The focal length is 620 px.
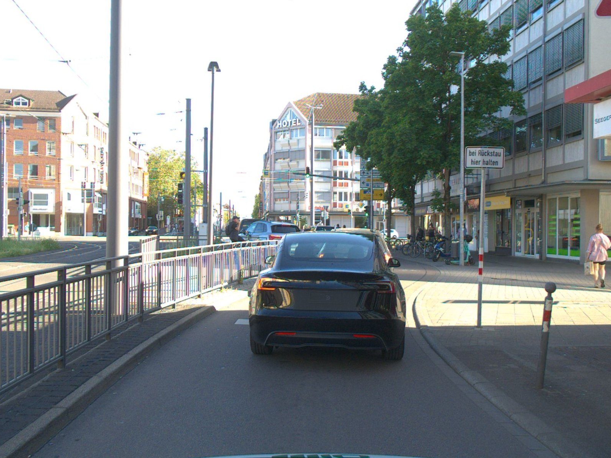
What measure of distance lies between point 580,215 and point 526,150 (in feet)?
19.9

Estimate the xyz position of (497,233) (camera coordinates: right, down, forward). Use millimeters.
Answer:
(11349, 259, 36754)

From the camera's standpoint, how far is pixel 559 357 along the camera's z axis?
23.9ft

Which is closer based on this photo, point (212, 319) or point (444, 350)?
point (444, 350)

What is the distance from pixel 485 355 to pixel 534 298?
6.78 metres

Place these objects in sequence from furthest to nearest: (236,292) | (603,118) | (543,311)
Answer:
(236,292)
(543,311)
(603,118)

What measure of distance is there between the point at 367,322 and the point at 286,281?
38.0 inches

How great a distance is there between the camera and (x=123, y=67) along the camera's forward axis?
9613 mm

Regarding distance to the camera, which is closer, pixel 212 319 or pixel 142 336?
pixel 142 336

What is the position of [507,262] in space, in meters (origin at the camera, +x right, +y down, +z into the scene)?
(8.92, 1.41, 27.48)

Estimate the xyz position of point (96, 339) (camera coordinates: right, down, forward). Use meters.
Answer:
(-2.36, 1.18, 6.87)

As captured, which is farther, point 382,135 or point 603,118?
point 382,135

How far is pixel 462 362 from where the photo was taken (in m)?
7.04

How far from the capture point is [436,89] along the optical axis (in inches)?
1073

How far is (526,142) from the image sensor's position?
31.6 metres

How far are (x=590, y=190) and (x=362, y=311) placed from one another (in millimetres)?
22418

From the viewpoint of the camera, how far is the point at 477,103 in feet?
93.3

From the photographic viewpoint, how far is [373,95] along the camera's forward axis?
1738 inches

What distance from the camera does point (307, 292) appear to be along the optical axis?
632 cm

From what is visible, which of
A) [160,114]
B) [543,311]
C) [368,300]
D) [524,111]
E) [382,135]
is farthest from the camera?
[382,135]

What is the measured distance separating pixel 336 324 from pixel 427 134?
923 inches

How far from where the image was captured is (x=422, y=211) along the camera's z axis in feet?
149

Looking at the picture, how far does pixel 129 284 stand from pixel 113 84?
3.34m
